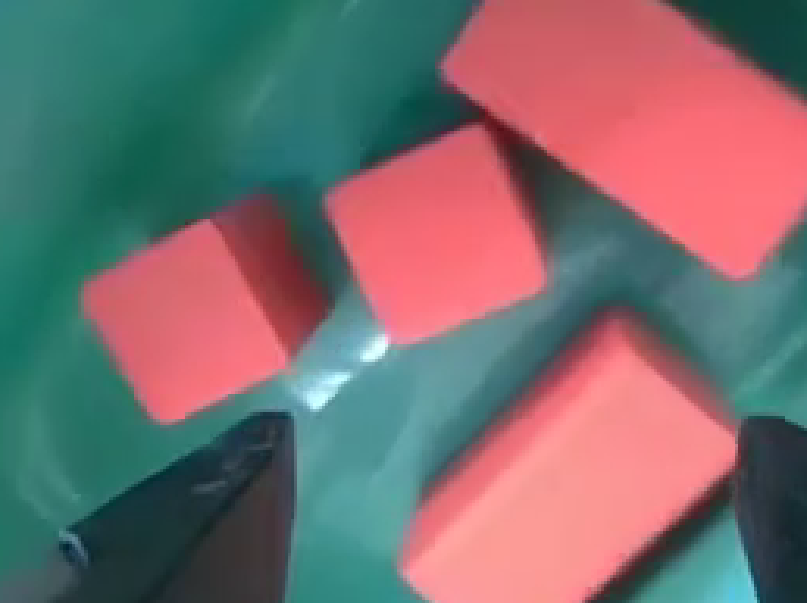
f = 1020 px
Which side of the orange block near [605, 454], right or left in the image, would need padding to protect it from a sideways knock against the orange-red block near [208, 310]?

Left

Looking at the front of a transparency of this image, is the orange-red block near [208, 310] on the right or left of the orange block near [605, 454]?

Left

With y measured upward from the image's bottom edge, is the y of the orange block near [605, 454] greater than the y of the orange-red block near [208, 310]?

No

